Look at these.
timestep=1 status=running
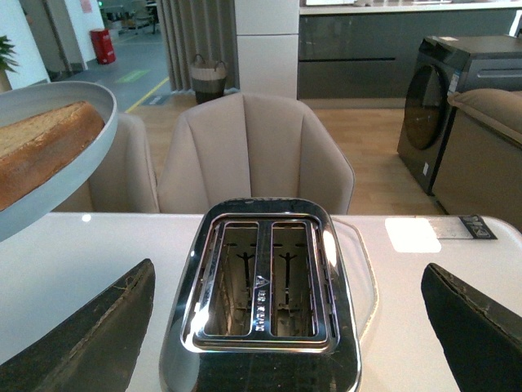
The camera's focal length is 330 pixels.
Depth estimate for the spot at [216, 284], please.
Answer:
12.0 inches.
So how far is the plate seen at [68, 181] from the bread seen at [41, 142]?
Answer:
1.0 inches.
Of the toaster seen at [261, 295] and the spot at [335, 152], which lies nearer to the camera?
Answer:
The toaster seen at [261, 295].
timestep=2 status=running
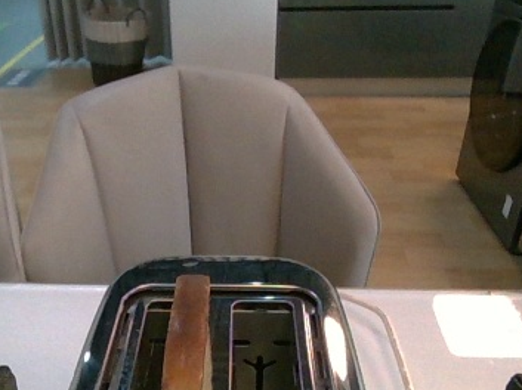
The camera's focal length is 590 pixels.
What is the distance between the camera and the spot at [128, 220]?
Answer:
33.9 inches.
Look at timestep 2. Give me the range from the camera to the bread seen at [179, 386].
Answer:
10.5 inches.
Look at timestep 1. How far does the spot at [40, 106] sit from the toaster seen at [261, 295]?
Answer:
10.0 inches.
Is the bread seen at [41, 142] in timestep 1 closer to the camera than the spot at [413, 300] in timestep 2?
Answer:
Yes.
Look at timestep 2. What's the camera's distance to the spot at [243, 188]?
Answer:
35.7 inches.
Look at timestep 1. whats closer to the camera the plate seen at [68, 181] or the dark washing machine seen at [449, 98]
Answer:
The plate.
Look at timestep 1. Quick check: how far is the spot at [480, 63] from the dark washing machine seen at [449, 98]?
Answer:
8.7 inches.
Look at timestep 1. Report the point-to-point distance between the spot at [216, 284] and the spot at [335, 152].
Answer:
25.0 inches.
